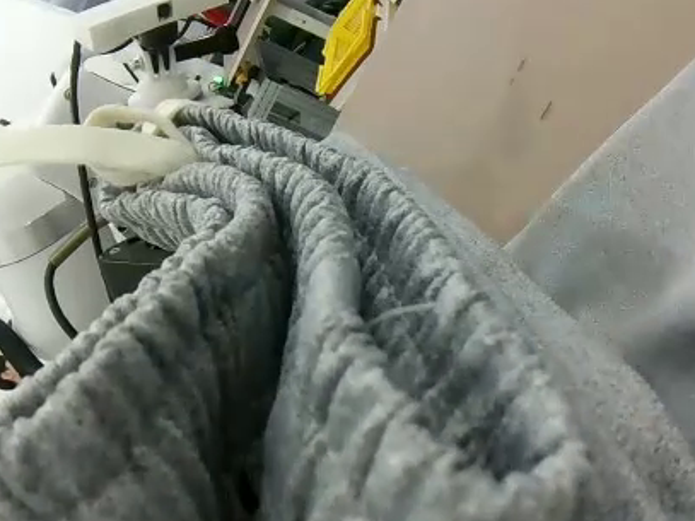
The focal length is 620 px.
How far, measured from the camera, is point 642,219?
26.1 cm

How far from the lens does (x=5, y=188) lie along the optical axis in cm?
33.0

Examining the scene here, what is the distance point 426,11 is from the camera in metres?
0.594

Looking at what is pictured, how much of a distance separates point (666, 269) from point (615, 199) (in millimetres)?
53

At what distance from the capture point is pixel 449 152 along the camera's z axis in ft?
1.466

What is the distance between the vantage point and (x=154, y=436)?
86 mm

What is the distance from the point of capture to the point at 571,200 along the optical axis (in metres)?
0.311

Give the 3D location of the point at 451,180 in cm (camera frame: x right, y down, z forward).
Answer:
(7.3, -5.7, 42.9)

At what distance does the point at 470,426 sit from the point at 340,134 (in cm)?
62.5

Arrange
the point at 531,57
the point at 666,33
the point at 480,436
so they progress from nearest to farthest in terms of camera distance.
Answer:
the point at 480,436, the point at 666,33, the point at 531,57

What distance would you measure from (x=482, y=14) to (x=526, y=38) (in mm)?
88

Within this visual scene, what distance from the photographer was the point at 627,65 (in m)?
0.302

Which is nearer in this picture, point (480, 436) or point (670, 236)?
point (480, 436)

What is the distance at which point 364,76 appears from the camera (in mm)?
686

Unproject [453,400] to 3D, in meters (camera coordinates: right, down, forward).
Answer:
(0.015, 0.020, 0.084)

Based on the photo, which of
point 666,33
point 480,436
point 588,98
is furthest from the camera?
point 588,98

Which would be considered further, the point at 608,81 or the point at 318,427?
the point at 608,81

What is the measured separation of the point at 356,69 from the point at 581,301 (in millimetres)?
1436

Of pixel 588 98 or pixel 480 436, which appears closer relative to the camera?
pixel 480 436

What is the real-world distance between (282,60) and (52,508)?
240.3cm

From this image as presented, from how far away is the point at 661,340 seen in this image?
0.749 feet

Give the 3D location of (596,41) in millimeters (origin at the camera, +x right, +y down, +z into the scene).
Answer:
(147, -132, 333)

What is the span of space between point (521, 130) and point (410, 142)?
0.151 meters
